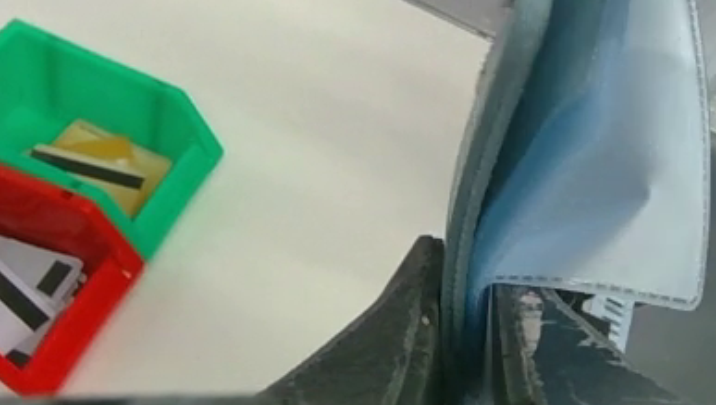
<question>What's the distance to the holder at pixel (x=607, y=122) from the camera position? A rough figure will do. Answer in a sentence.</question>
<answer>The holder at pixel (x=607, y=122) sits 12 cm from the camera.</answer>
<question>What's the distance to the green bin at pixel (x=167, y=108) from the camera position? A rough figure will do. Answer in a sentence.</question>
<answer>The green bin at pixel (x=167, y=108) sits 65 cm from the camera.</answer>
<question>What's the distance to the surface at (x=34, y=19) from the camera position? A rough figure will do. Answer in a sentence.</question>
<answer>The surface at (x=34, y=19) sits 76 cm from the camera.</answer>
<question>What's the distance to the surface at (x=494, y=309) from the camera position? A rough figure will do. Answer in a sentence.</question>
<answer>The surface at (x=494, y=309) sits 10 cm from the camera.</answer>
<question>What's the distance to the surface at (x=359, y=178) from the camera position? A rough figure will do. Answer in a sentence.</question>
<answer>The surface at (x=359, y=178) sits 72 cm from the camera.</answer>
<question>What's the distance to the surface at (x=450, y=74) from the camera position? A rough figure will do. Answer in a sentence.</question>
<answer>The surface at (x=450, y=74) sits 83 cm from the camera.</answer>
